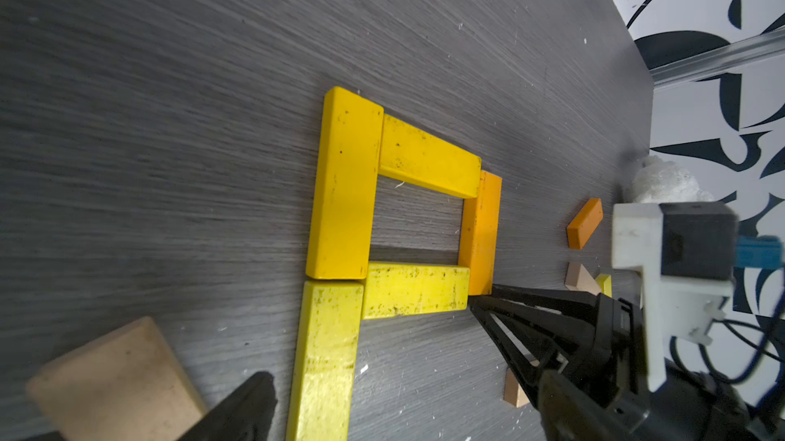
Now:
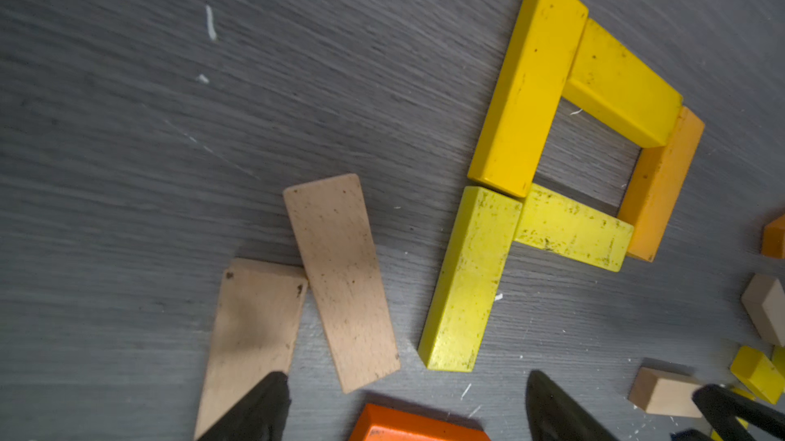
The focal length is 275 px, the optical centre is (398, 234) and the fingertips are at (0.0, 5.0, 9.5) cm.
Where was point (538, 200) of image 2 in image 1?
[379, 276]
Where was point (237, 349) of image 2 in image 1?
out of view
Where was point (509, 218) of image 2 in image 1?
[352, 303]
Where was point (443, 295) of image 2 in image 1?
[297, 400]
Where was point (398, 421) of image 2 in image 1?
out of view
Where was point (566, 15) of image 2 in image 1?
[362, 116]
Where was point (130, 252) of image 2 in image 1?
out of view
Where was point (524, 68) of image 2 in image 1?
[333, 169]
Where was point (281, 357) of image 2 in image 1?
out of view
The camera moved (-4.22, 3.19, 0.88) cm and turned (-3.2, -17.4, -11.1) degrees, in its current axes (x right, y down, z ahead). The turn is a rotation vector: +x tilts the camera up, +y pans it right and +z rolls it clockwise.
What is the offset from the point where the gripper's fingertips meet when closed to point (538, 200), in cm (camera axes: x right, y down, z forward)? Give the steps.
Match in image 1: (379, 276)
Lens distortion: small
With the camera's turn undone = (379, 276) rotated by (3.2, 17.4, 11.1) degrees = (457, 265)
Parallax in x = 457 − 538 = -81 px
Pixels from centre = 457 − 398 = 59 px
Depth = (focal length × move right − pixels from centre × move ahead) ÷ parallax = (275 × (-4.22) − 59 × 0.88) ÷ (-81) = (-1160.5 − 51.92) ÷ (-81) = -1212.42 ÷ (-81) = 15.0 cm
Right of the camera = (x − centre x) × depth ÷ focal length = (538 − 398) × 15.0 ÷ 275 = 7.6 cm
Down from the camera = (y − centre y) × depth ÷ focal length = (200 − 234) × 15.0 ÷ 275 = -1.9 cm
From the fingertips = (right, down, depth) − fingertips = (7.6, -1.9, 15.0) − (0.0, 5.0, 9.5) = (7.6, -6.9, 5.5) cm
Is that point where the fingertips would close? no
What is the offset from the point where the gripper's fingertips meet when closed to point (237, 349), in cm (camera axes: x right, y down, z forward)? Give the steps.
Match in image 1: out of view, so can't triangulate
Depth ≈ 10.4 cm
Right of the camera ≈ -6.2 cm
Down from the camera ≈ 4.1 cm
From the fingertips = (right, down, depth) − fingertips = (-6.2, 4.1, 10.4) − (0.0, 5.0, 9.5) = (-6.2, -0.9, 0.9) cm
Is that point where the fingertips would close? no
